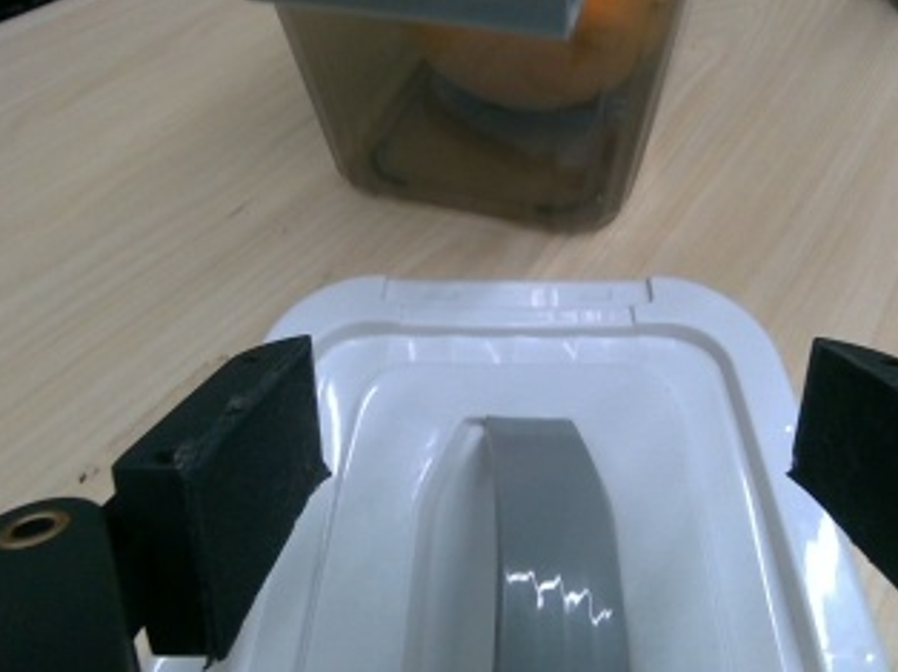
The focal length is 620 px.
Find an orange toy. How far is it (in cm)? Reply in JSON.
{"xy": [530, 72], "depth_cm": 19.1}
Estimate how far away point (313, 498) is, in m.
0.171
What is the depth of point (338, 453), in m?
0.181
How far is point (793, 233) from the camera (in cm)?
25.0
